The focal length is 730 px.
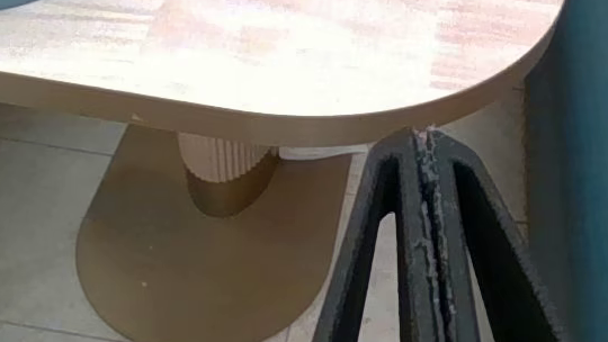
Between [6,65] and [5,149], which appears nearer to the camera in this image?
[6,65]

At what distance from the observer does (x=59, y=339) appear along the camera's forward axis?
3.076 ft

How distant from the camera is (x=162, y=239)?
3.364 feet

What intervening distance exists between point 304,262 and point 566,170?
16.08 inches

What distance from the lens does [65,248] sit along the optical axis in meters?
1.02

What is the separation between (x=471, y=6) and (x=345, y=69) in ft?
0.26

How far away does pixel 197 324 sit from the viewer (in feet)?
3.09

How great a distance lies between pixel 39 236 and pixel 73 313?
0.456 feet

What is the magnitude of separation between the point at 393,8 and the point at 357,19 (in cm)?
2.0

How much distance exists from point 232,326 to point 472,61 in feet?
2.26

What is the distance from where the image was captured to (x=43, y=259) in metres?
1.01

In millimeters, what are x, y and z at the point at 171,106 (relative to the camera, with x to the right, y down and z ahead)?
(-54, -27, 304)

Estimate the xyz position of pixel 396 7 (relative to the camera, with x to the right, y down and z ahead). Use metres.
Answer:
(0.045, -0.078, 0.344)

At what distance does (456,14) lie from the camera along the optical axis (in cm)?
34.3

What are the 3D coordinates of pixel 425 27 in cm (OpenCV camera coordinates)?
(5.7, -6.7, 33.5)

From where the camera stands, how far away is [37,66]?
0.31 meters

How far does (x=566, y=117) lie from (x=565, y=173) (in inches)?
2.77

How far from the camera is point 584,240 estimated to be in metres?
0.64

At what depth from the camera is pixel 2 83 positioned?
311mm
